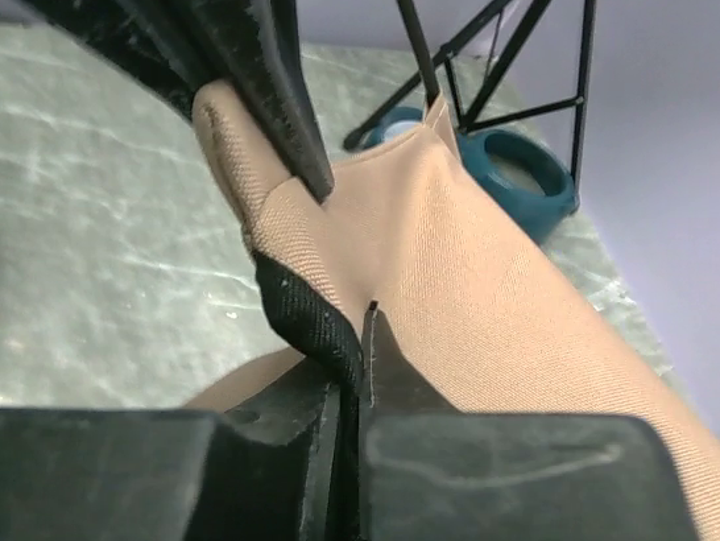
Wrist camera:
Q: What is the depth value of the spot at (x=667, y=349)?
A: about 62.8 cm
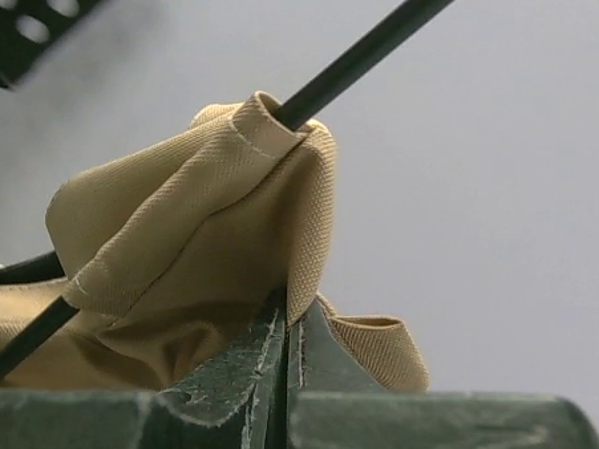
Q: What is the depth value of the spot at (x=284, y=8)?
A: about 59.2 cm
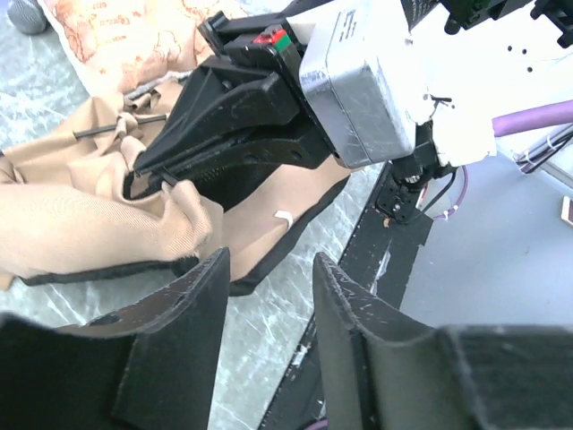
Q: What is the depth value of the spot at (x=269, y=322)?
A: about 48.1 cm
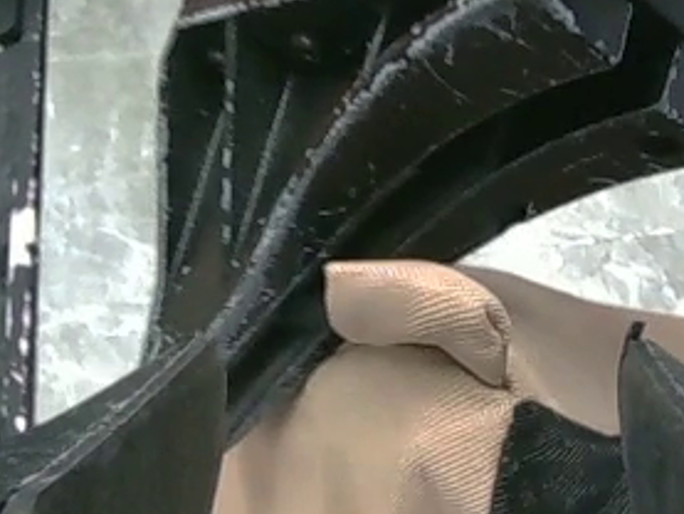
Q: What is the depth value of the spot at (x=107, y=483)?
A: about 10.5 cm
